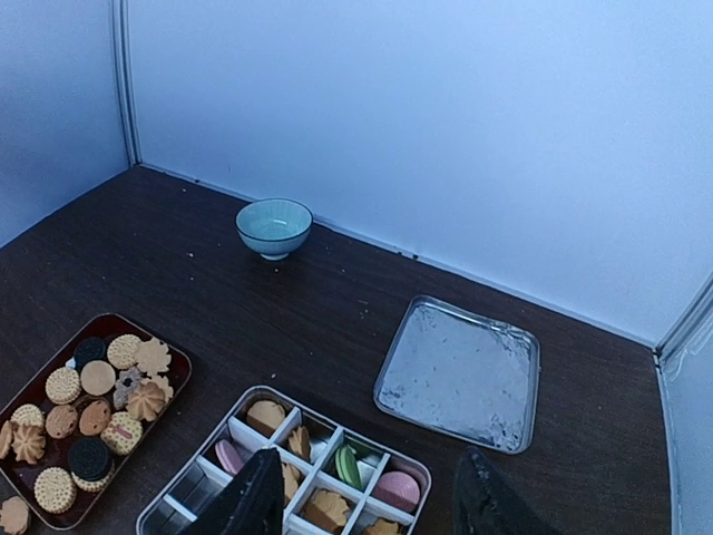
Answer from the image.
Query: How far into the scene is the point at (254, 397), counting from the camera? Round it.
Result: 32 centimeters
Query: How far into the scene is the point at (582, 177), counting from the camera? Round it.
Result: 45 centimeters
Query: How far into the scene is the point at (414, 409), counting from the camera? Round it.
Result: 38 centimeters
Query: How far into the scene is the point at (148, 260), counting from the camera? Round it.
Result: 51 centimeters
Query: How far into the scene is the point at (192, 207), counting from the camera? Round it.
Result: 63 centimeters
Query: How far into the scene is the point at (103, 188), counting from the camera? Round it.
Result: 65 centimeters
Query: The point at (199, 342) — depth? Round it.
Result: 42 centimeters
